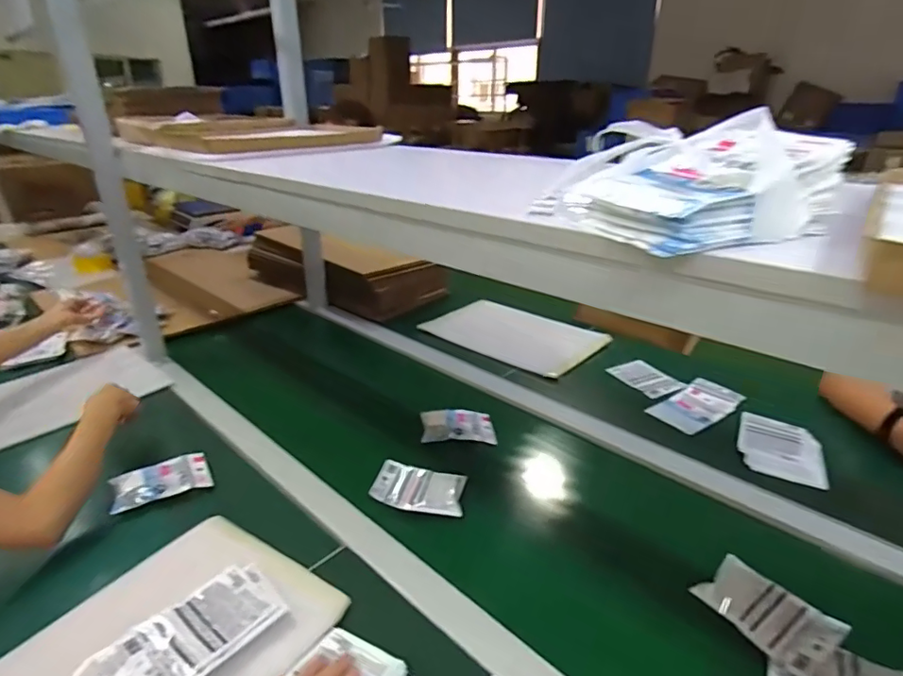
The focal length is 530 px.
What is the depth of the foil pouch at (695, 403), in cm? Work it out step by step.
Edge pixels: (645, 410), (745, 397)
Actual size ≈ 19.5 cm
Size in pixels = sqrt((745 - 645)^2 + (410 - 397)^2) = 101 px
Distance = focal length * actual size / size in pixels = 530 * 19.5 / 101 = 102.3 cm
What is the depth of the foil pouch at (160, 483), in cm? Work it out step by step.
Edge pixels: (113, 495), (210, 468)
Actual size ≈ 15.5 cm
Size in pixels = sqrt((210 - 113)^2 + (495 - 468)^2) = 101 px
Distance = focal length * actual size / size in pixels = 530 * 15.5 / 101 = 81.3 cm
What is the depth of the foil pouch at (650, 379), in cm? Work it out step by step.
Edge pixels: (605, 370), (685, 385)
Actual size ≈ 17.2 cm
Size in pixels = sqrt((685 - 605)^2 + (385 - 370)^2) = 81 px
Distance = focal length * actual size / size in pixels = 530 * 17.2 / 81 = 112.5 cm
